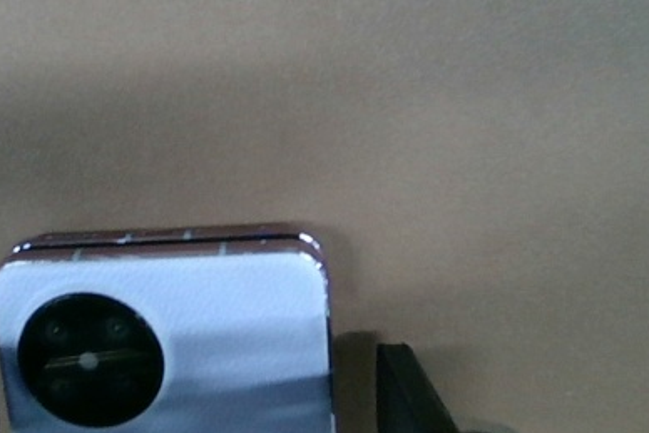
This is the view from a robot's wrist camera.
the lavender phone at pixel (168, 388) separation from fingertips:
0.03m
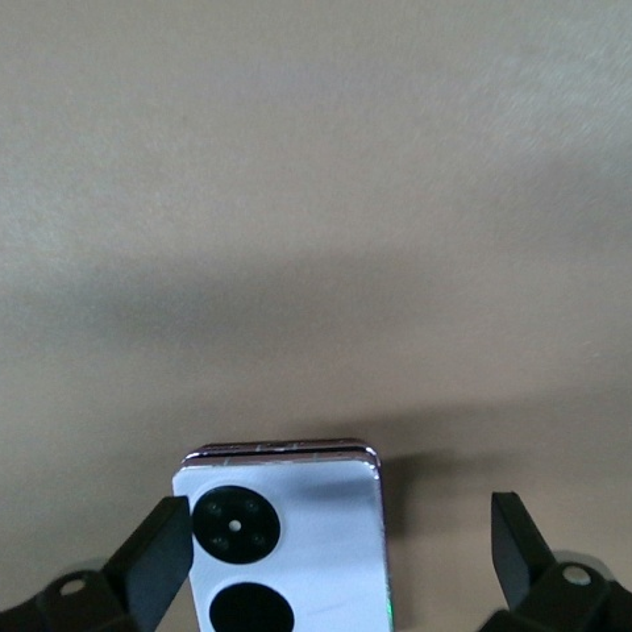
the phone at pixel (287, 540) separation from fingertips:
0.03m
